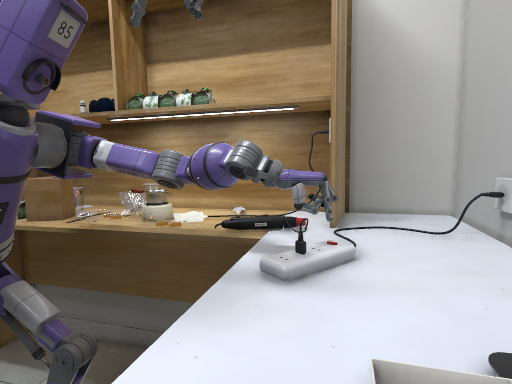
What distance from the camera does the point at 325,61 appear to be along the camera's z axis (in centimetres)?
121.1

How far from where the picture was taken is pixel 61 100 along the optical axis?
1585 mm

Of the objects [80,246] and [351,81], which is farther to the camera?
[80,246]

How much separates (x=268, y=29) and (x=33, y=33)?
2.889 ft

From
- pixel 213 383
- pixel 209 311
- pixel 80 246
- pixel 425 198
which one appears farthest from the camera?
pixel 80 246

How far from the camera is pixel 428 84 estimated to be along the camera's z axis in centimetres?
113.9

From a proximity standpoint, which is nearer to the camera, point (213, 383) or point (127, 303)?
point (213, 383)

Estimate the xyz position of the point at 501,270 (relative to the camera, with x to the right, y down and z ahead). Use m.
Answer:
(0.470, 0.150, 0.583)

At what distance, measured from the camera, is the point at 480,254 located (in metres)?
0.68

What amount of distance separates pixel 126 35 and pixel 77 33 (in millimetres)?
645

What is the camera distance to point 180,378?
0.31 meters

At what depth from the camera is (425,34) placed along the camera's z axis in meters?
1.12

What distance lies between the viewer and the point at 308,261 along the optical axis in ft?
1.89

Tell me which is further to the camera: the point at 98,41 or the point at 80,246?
the point at 80,246

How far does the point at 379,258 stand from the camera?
2.185 ft

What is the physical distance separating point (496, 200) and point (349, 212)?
0.52 m

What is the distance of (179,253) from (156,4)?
1.12 meters

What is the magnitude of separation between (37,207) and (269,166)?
39.75 inches

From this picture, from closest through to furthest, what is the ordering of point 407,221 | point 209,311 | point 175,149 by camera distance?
1. point 209,311
2. point 407,221
3. point 175,149

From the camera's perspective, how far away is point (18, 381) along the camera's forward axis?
4.530 feet

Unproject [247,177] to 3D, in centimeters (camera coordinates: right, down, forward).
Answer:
(-1.9, -3.2, 67.3)

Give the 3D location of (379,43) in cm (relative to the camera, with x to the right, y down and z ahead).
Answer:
(47.4, -57.0, 117.0)

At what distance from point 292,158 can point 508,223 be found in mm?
740
